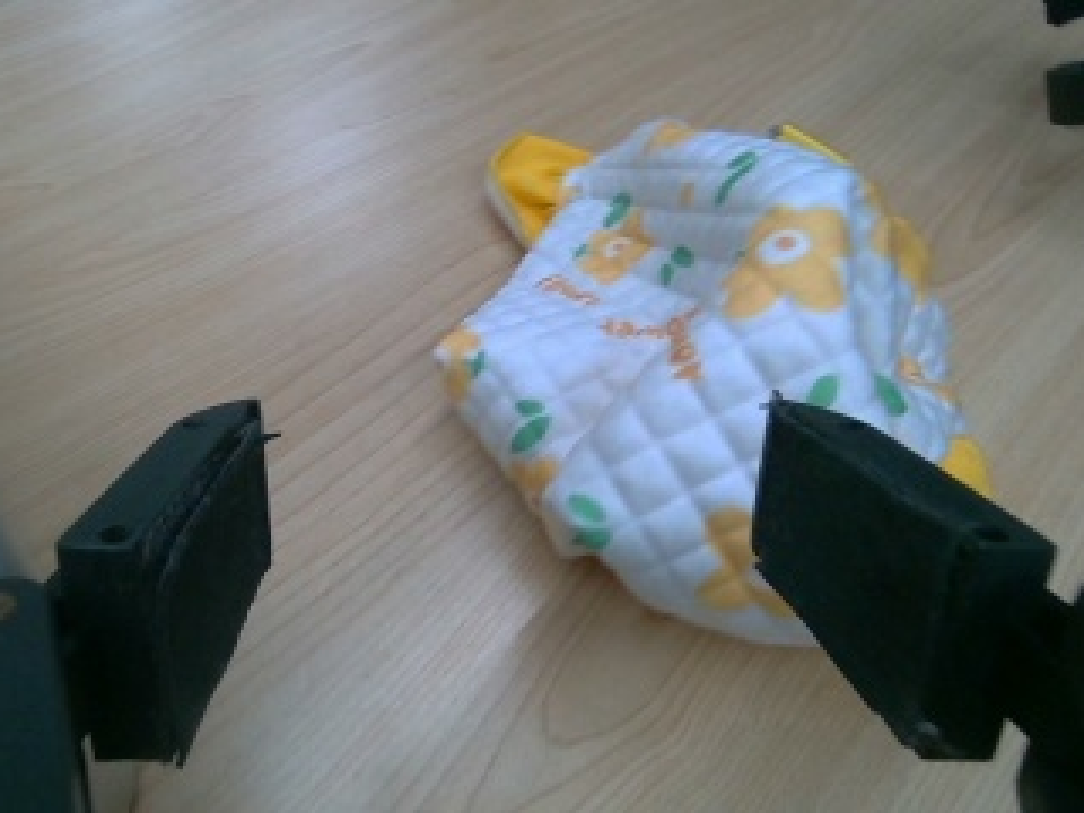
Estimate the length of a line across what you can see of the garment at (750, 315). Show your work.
True size ≈ 12.3 cm
Endpoints: (530, 504), (881, 205)
Size in pixels = √((881 - 530)² + (504 - 205)²) = 461 px
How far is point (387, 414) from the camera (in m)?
0.23
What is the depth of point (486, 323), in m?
0.22
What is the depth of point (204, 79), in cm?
34.9
